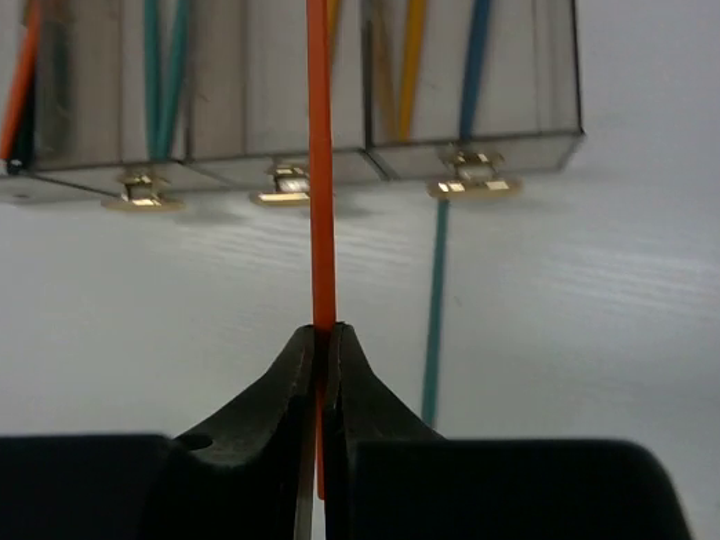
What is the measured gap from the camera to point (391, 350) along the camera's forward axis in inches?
10.57

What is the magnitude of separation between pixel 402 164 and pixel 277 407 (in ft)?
0.537

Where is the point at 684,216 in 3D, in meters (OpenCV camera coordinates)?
(0.143, -0.023, 0.241)

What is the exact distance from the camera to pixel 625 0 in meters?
0.249

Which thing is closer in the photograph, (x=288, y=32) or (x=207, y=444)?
(x=207, y=444)

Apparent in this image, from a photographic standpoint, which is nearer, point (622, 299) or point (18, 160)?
point (622, 299)

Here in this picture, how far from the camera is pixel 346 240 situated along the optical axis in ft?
0.902

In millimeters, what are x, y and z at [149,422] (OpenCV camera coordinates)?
(-116, 84, 296)

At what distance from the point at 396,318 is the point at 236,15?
184 mm

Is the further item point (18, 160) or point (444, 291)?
point (18, 160)

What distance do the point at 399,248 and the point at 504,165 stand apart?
0.208 ft

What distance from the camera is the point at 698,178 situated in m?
0.241

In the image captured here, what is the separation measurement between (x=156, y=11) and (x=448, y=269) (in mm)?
217

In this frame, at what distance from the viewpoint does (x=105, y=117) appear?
0.307m

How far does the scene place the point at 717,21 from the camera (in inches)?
9.48

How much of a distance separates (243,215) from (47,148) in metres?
0.128

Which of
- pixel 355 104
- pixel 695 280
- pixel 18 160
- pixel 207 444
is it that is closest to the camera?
pixel 207 444

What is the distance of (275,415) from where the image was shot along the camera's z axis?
0.282 ft

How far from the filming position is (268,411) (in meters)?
0.088

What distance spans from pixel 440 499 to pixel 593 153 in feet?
0.823

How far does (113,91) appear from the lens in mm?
306

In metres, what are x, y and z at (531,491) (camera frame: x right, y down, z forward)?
(0.010, 0.013, 0.032)

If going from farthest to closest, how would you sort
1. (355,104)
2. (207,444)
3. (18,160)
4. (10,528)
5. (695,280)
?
(18,160) > (355,104) > (695,280) > (207,444) > (10,528)
